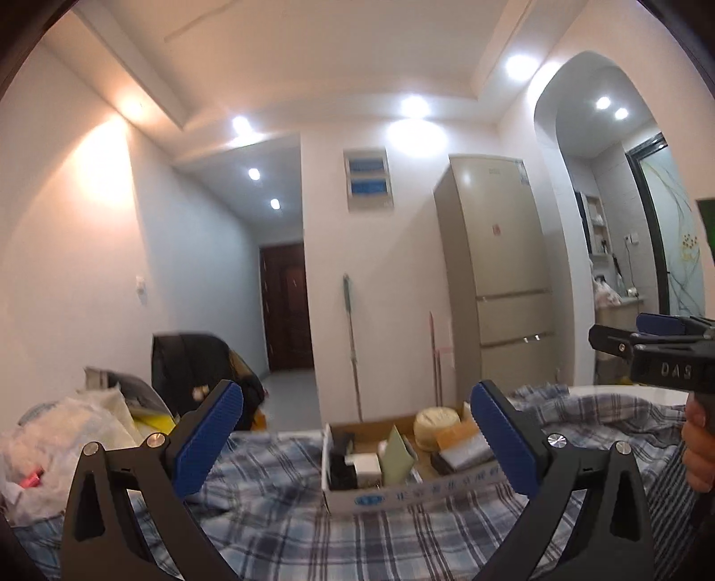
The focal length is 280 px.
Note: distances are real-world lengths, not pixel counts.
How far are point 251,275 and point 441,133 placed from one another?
3.376m

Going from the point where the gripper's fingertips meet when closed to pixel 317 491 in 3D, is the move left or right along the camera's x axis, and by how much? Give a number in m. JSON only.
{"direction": "left", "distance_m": 0.050}

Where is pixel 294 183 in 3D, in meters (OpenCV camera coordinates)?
(-0.740, -1.382, 2.953)

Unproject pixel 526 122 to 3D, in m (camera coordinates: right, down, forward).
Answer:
(1.272, -1.351, 1.440)

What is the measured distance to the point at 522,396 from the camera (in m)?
0.489

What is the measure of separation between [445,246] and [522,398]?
1.416 m

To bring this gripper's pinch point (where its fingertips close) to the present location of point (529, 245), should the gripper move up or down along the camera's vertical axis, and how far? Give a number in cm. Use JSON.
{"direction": "up", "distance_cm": 35.4}

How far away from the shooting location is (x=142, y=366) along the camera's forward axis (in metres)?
1.488

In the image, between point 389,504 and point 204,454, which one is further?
point 389,504

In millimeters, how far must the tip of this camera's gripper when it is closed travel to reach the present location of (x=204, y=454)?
80

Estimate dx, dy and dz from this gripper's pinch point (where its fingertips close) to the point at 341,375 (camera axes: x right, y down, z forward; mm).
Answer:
(-104, 452, 1640)

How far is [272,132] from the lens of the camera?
1.871 meters

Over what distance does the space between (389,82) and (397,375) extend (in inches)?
83.21

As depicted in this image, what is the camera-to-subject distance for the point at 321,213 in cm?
183.9

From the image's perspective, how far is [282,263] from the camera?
14.698 feet

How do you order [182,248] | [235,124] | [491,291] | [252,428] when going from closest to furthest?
[491,291] → [235,124] → [252,428] → [182,248]

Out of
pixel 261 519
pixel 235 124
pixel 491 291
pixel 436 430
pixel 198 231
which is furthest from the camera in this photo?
pixel 198 231

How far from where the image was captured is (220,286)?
9.886ft

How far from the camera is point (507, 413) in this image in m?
0.080

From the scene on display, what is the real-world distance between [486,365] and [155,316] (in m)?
2.312

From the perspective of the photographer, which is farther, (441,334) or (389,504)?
(441,334)

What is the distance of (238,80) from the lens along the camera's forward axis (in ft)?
4.426

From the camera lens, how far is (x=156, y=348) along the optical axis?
119.5 centimetres

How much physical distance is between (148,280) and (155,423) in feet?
5.932

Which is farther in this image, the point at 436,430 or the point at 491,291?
the point at 491,291

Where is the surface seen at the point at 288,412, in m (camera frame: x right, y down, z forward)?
(-0.691, 1.103, 2.523)

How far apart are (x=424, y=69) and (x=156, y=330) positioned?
2.831 metres
